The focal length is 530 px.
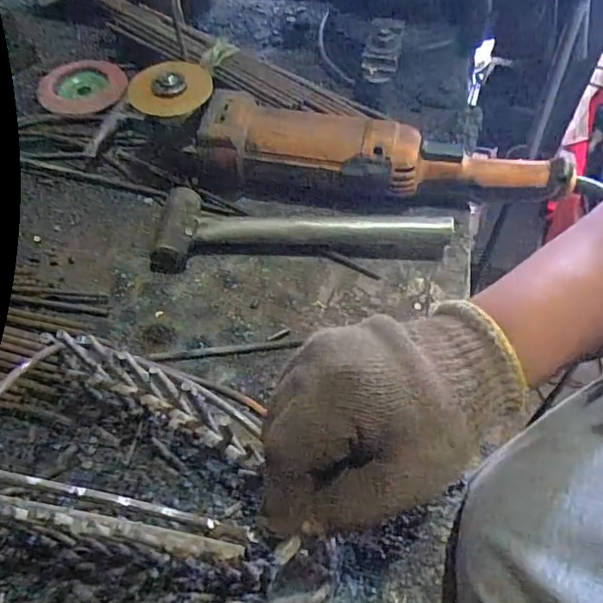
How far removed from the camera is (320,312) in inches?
16.71

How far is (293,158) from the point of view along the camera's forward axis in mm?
451

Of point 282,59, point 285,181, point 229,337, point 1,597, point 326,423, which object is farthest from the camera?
point 282,59

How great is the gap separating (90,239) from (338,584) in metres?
0.341

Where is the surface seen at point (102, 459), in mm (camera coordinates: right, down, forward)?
(-131, 104, 352)

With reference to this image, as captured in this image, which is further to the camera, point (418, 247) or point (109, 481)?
point (418, 247)

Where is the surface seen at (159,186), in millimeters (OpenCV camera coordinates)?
(-133, -108, 500)

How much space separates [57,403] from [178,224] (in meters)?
0.168

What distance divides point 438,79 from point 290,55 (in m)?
0.185

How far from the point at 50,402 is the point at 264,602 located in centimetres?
19.8

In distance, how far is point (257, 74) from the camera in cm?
55.1

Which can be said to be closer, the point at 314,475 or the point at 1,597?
the point at 314,475

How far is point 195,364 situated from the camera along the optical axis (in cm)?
39.7

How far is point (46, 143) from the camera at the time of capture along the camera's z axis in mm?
533

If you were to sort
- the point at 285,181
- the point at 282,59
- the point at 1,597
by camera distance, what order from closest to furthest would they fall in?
the point at 1,597
the point at 285,181
the point at 282,59

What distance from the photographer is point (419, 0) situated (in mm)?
548

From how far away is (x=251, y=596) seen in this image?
303 mm

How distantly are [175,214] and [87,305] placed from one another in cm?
10.3

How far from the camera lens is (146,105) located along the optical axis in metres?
0.436

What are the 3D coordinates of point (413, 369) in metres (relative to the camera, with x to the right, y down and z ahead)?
(0.050, 0.030, 0.237)

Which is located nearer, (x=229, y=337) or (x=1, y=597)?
(x=1, y=597)

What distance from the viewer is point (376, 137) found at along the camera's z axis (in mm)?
442

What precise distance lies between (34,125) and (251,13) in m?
0.295
